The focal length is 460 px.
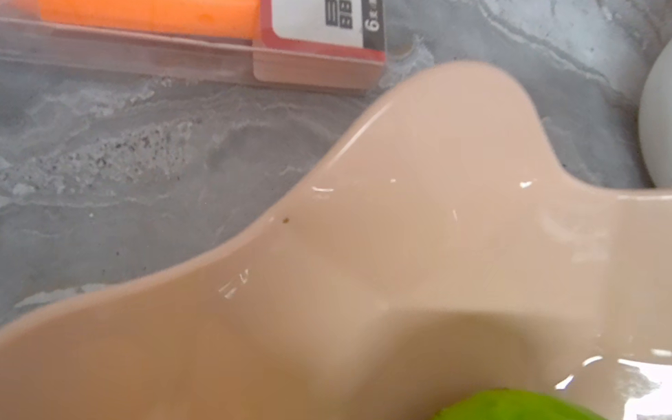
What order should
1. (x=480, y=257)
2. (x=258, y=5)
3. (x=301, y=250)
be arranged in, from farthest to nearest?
(x=258, y=5), (x=480, y=257), (x=301, y=250)

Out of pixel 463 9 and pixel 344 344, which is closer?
pixel 344 344

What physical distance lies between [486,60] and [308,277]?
124 millimetres

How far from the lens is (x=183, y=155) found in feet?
0.468

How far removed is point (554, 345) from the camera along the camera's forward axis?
14.0 centimetres

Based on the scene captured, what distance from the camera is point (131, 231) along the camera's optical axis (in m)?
0.132

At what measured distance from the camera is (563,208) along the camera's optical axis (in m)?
0.120

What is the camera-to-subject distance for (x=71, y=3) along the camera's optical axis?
0.130 metres

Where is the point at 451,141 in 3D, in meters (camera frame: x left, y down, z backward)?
(-0.023, -0.012, -0.100)

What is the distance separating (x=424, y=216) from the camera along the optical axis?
10.8cm

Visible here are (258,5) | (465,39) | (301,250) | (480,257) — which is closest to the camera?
(301,250)

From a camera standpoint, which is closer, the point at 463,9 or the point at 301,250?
the point at 301,250

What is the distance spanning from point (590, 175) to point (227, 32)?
144mm

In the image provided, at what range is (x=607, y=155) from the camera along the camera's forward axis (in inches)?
7.81

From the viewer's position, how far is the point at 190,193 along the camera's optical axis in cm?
14.1

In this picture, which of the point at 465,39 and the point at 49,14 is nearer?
the point at 49,14

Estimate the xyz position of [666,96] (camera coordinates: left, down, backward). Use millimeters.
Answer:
(-117, -35, -186)

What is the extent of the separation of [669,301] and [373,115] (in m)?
0.101

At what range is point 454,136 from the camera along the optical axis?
0.100 m

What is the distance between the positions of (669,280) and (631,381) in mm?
32

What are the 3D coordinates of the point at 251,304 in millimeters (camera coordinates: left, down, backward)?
(18, 19, -95)

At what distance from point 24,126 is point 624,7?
0.229m

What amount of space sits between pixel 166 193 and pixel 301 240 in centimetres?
6.2
